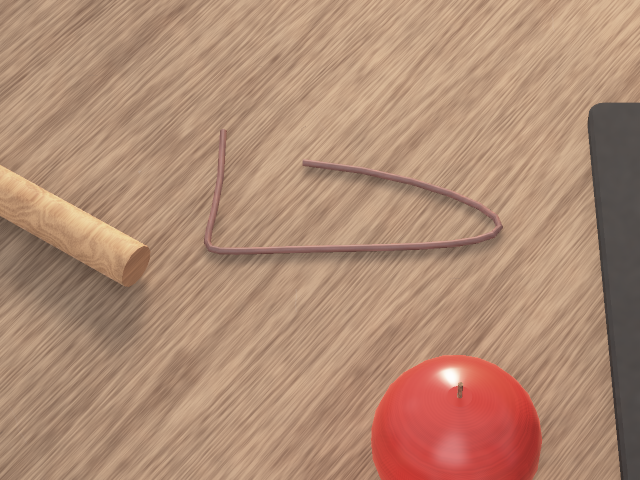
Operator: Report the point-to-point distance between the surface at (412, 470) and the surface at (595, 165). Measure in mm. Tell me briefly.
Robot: Estimated: 258 mm.
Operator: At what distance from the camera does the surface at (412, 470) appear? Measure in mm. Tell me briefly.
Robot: Approximately 870 mm.
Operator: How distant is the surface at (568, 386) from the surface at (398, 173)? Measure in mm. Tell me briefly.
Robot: Just about 170 mm.
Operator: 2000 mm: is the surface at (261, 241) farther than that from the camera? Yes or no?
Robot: no
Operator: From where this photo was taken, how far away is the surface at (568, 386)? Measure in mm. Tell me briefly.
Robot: 967 mm.
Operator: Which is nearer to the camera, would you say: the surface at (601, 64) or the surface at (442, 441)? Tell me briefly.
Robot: Looks like the surface at (442, 441).
